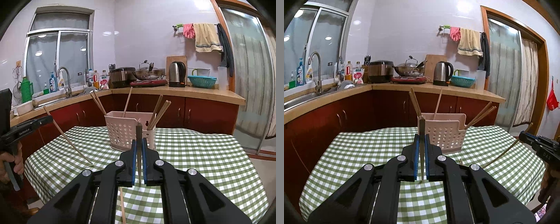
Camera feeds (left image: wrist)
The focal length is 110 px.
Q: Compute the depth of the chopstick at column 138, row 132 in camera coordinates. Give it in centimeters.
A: 10.1 cm
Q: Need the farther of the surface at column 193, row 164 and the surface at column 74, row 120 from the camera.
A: The surface at column 74, row 120
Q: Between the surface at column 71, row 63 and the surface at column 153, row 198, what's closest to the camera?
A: The surface at column 153, row 198
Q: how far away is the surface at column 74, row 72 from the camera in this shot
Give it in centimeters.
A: 131.5 cm
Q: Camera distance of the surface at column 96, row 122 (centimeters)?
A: 96.2 cm
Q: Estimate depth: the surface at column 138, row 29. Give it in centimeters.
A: 118.6 cm
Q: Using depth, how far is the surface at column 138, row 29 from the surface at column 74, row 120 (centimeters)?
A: 149.1 cm
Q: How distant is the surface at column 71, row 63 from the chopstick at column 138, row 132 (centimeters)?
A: 175.1 cm
